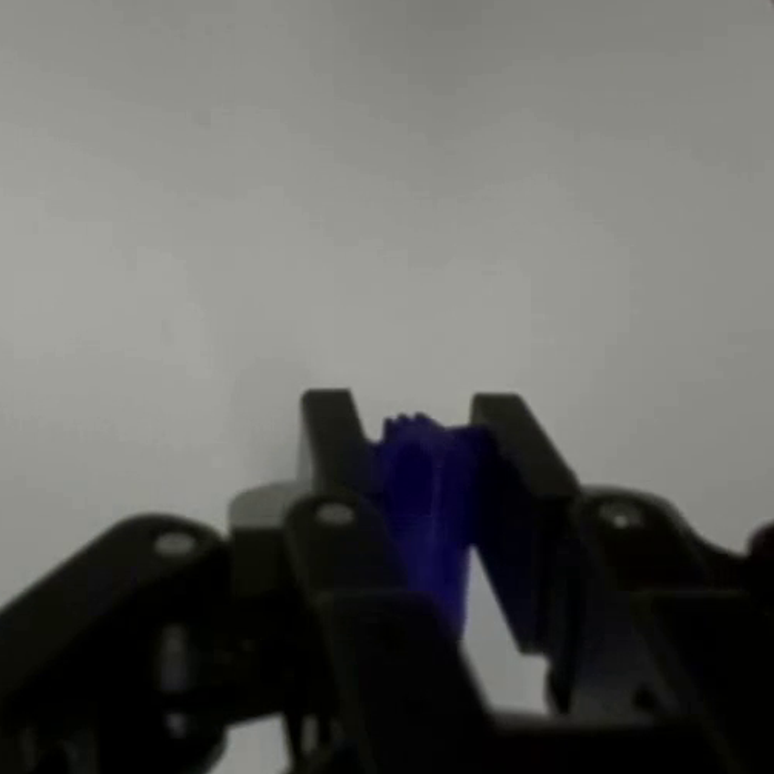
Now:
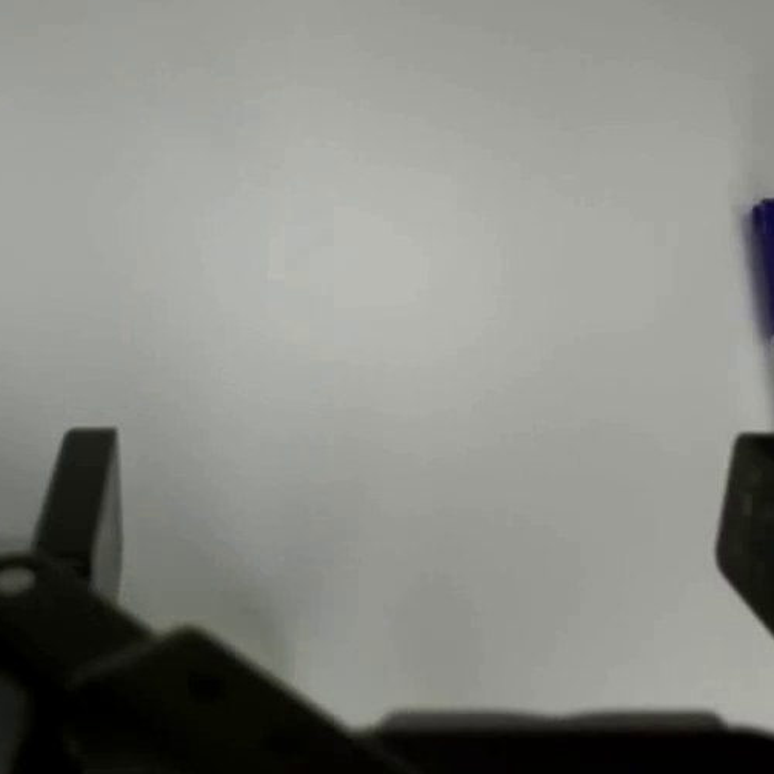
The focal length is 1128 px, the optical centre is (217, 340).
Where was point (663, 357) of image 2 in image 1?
hidden
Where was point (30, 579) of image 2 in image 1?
on the gripper
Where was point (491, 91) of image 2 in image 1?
[125, 173]
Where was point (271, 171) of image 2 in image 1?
out of view
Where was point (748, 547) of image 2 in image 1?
on the gripper
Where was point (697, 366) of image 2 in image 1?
hidden
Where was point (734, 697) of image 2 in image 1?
out of view
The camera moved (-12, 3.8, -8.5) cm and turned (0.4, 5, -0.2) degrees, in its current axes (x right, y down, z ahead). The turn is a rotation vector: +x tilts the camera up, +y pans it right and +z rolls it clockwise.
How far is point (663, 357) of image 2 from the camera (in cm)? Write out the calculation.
Same point in image 1: hidden, so can't triangulate
Depth by eye ≈ 31.4 cm
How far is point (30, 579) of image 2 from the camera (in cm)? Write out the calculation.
Same point in image 1: it moves with the camera, so can't triangulate
Depth by eye ≈ 11.5 cm
